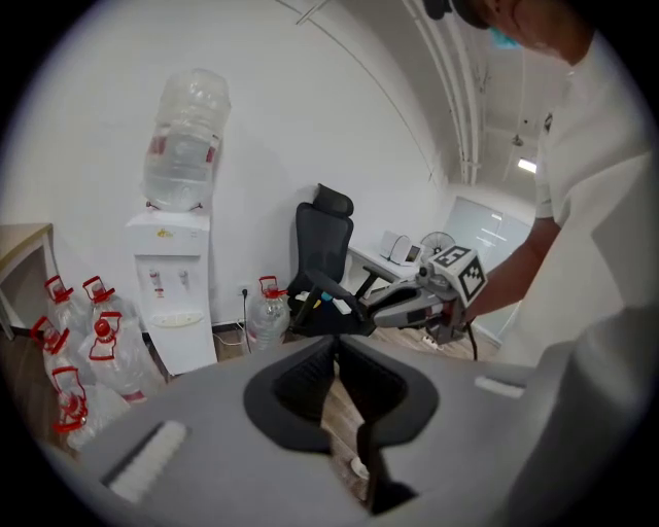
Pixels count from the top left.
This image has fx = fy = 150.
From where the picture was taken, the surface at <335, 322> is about 87.3 centimetres away.
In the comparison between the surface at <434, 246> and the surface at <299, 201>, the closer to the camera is the surface at <299, 201>.
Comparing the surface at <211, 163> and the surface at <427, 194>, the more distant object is the surface at <427, 194>.
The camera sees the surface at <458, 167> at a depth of 240.2 centimetres.
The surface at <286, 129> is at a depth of 66.4 centimetres.
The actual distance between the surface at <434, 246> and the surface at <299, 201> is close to 288.1 centimetres.
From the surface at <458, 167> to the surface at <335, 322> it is 386.1 centimetres.
